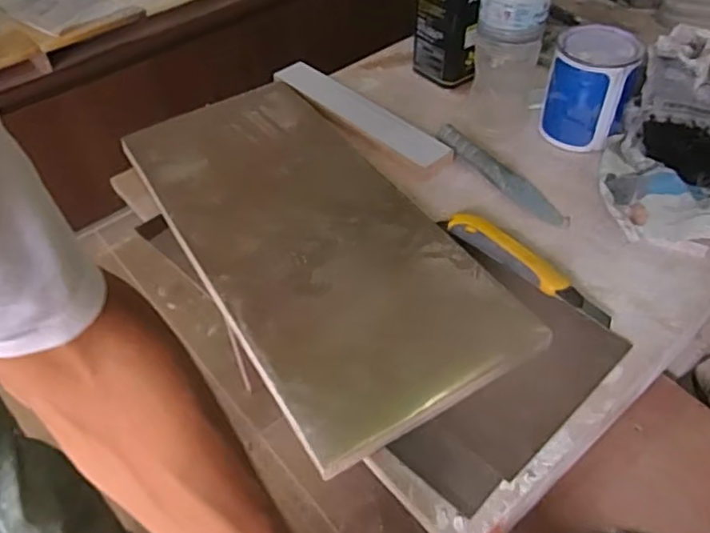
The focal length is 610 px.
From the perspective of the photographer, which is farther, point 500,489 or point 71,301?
point 500,489

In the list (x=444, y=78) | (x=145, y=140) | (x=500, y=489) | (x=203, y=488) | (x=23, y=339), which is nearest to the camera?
(x=23, y=339)

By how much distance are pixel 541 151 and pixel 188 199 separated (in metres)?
0.45

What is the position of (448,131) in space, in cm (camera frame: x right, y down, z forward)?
(12.2, -17.6, 78.9)

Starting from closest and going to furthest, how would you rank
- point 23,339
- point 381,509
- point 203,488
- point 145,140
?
point 23,339, point 203,488, point 145,140, point 381,509

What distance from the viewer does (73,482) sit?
628 millimetres

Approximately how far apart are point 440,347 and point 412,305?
2.17 inches

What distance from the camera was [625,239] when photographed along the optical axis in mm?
672

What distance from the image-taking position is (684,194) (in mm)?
656

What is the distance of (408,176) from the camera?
2.476 ft

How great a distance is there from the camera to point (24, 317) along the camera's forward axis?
232 millimetres

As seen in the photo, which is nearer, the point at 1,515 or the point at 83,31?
the point at 1,515

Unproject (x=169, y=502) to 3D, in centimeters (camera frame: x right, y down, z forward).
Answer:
(-9.3, 11.8, 30.4)

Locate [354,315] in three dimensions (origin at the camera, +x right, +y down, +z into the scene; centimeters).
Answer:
(0.0, 4.8, 58.7)

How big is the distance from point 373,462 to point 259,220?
0.30m

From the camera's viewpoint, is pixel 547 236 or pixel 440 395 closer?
pixel 440 395

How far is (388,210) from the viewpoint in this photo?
26.83 inches

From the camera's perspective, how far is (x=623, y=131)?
2.563ft

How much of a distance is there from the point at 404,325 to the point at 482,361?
0.08m

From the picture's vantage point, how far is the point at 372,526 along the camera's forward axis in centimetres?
102.0

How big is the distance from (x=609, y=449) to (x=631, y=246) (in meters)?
0.22

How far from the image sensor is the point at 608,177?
2.302 feet

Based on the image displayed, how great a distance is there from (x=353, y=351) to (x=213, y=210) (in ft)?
0.83
